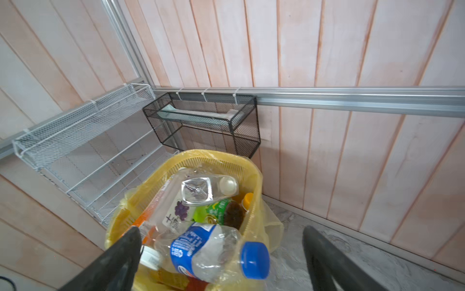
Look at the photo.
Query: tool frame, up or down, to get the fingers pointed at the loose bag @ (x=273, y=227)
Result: The gripper should go down.
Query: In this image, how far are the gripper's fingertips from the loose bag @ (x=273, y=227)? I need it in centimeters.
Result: About 24.3 centimeters straight-line.
